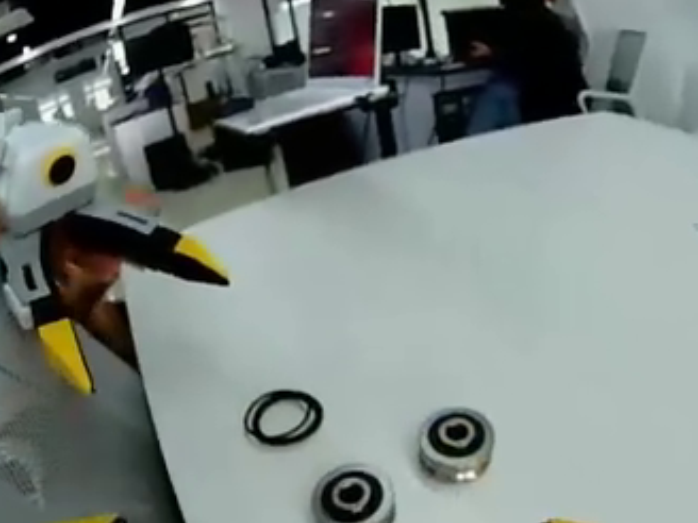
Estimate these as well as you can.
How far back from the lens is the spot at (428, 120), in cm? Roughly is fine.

I'd estimate 218 cm.

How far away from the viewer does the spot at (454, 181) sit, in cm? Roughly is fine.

Estimated at 62 cm.

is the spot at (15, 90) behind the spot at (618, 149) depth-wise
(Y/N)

Y

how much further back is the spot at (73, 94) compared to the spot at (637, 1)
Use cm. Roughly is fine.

My estimate is 277 cm.

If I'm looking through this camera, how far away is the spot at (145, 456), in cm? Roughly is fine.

The spot at (145, 456) sits about 26 cm away.

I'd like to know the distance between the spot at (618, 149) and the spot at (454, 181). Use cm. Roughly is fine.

That's roughly 37 cm.

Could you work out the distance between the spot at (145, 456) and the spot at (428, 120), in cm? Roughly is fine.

Best guess: 217 cm.

